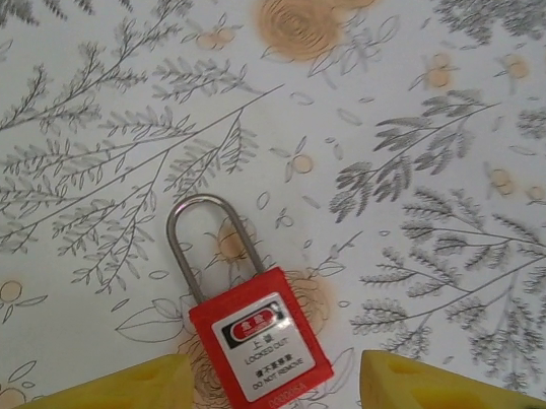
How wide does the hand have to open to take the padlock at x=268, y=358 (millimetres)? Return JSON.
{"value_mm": 37}
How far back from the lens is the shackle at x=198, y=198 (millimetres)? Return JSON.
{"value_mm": 162}
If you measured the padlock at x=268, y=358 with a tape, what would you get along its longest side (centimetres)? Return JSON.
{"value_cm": 8.6}
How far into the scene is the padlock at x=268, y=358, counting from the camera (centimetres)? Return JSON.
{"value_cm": 14.1}
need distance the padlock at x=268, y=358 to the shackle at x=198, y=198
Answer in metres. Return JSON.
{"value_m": 0.069}
